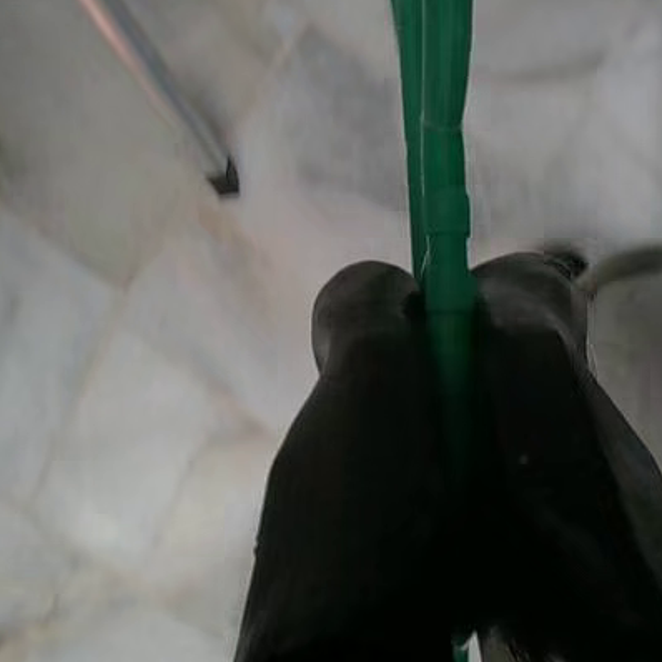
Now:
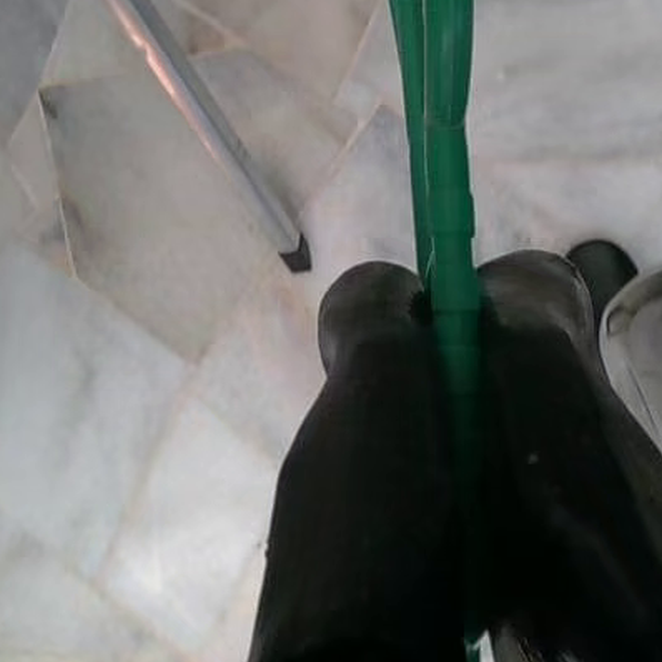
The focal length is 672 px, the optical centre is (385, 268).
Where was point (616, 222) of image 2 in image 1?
[537, 144]
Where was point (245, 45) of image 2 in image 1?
out of view
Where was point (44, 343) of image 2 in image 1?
out of view
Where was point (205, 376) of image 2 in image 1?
[133, 303]
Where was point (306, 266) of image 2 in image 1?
[234, 190]
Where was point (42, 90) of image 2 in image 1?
out of view
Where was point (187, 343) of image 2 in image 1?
[114, 269]
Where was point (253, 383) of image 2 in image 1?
[182, 308]
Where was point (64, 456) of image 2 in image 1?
out of view
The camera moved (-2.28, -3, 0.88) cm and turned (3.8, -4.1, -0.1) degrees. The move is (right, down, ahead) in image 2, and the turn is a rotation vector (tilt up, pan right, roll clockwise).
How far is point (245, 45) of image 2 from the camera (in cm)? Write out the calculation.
Same point in image 1: out of view, so can't triangulate
Depth ≈ 64.2 cm
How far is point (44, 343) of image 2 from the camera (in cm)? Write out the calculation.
Same point in image 1: out of view, so can't triangulate
Depth ≈ 71.7 cm
